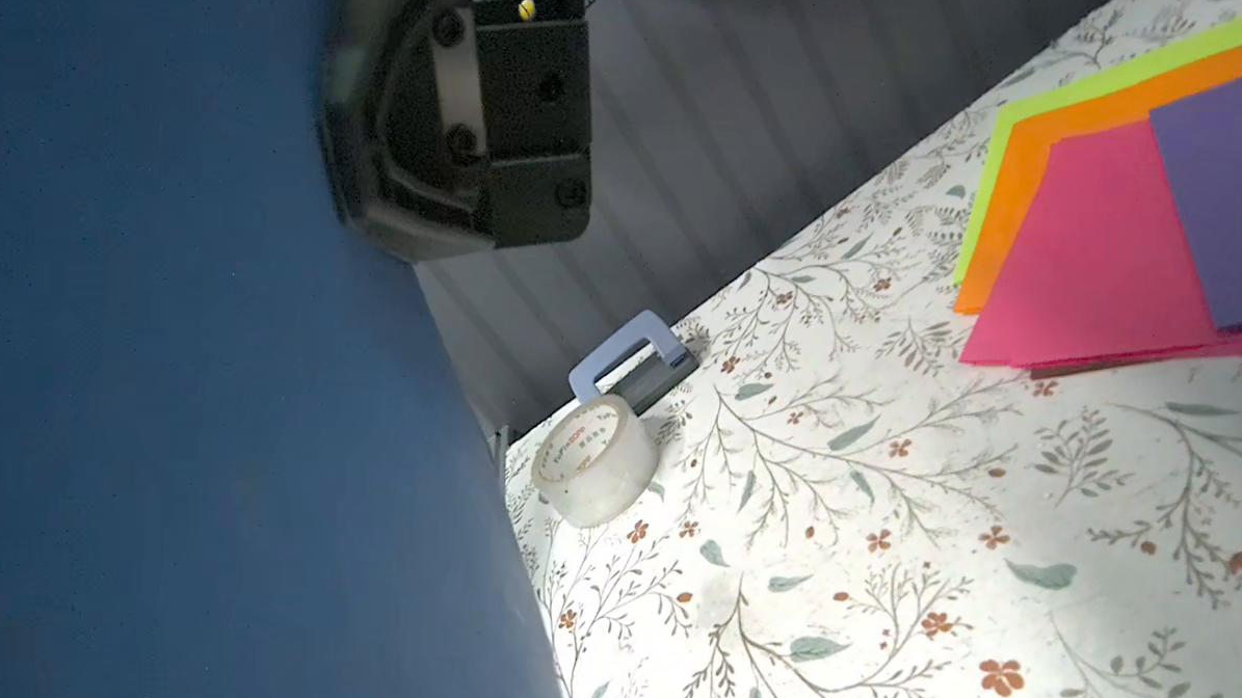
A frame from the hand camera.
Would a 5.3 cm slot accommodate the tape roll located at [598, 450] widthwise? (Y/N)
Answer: N
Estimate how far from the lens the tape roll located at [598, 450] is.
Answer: Approx. 539 mm
